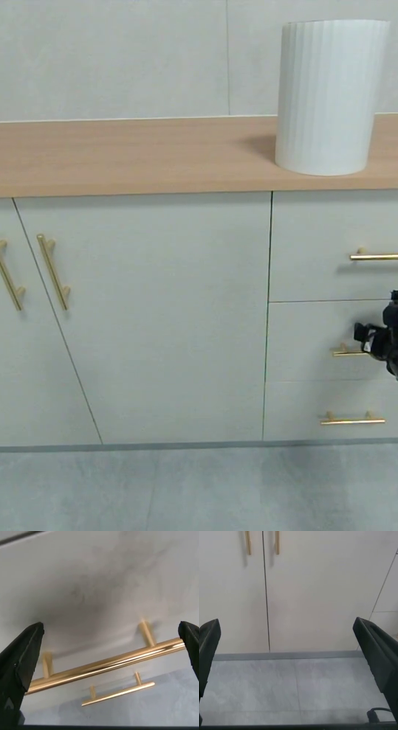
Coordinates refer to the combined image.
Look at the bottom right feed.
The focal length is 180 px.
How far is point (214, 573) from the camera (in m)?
0.562
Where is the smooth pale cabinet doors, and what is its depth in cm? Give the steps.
Position in the image: (320, 586)
Edge pixels: (267, 591), (379, 591)
Size in pixels = 379 − 267 = 112 px
Physical size ≈ 40.3 cm
Depth = focal length × physical size / size in pixels = 180 × 40.3 / 112 = 64.8 cm
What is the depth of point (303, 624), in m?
0.730
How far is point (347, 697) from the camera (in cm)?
81.1
